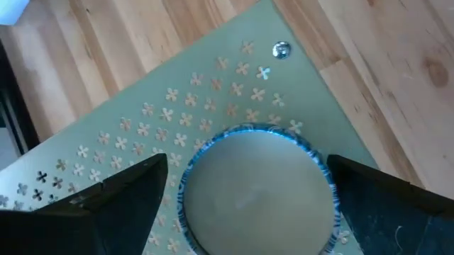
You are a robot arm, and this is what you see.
To point right at the low round cup, I need to shift 0.1 inches to the right and 0.3 inches down.
